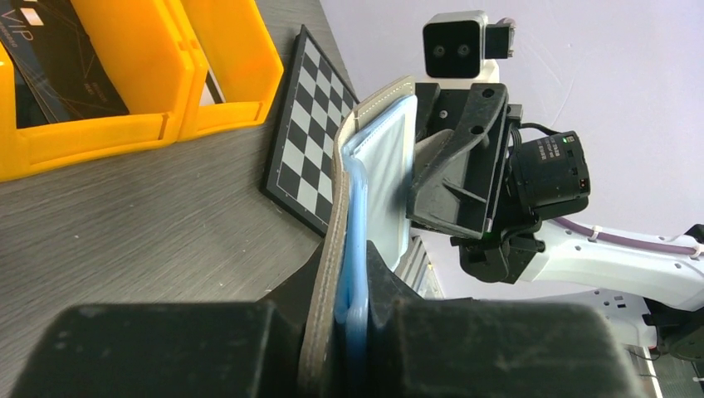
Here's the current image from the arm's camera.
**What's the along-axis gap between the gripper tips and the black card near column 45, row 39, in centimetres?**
About 15.7 centimetres

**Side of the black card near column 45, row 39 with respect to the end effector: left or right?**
Left

